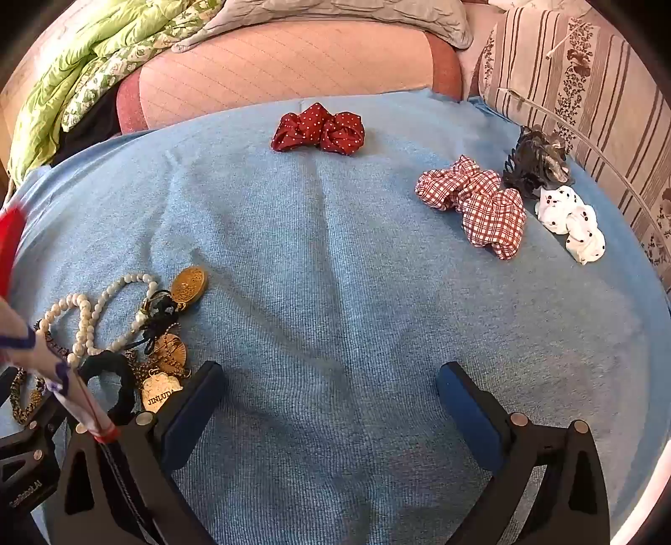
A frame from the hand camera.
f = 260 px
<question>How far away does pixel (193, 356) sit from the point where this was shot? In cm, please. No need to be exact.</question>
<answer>around 11 centimetres</answer>
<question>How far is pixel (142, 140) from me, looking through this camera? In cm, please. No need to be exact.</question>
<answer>around 31 centimetres</answer>
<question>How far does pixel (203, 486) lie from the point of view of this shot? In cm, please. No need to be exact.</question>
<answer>around 7 centimetres</answer>
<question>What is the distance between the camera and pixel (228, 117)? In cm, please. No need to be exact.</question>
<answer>around 31 centimetres</answer>
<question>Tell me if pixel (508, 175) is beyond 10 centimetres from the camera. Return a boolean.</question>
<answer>true</answer>
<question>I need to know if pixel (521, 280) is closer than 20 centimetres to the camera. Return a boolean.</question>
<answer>true</answer>
